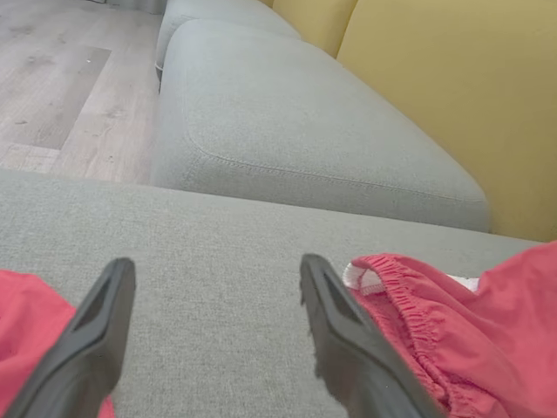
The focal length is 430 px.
What is the Euclidean distance between the point at (226, 371) and the point at (19, 113), in inches? Answer in JSON. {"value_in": 53.7}
depth from camera for the point at (226, 371)
Use inches. Answer in JSON. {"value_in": 9.6}
Is the distance from the camera to the point at (492, 350) smaller than the distance from the camera to the point at (492, 61)? Answer in JSON. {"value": true}
What is the depth value of the point at (19, 113), in inches? Answer in JSON. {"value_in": 50.1}
Say the depth of the point at (245, 49). Use inches. Answer in JSON. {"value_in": 45.1}
Is distance camera to the point at (193, 337) smaller than 6 inches? Answer in JSON. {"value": false}
what's the real distance the point at (492, 61) to the point at (144, 168)
Use inches. Answer in JSON. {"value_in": 34.5}
What's the distance between the point at (245, 49) and the point at (492, 350), in inches? Answer in JSON. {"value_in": 40.9}
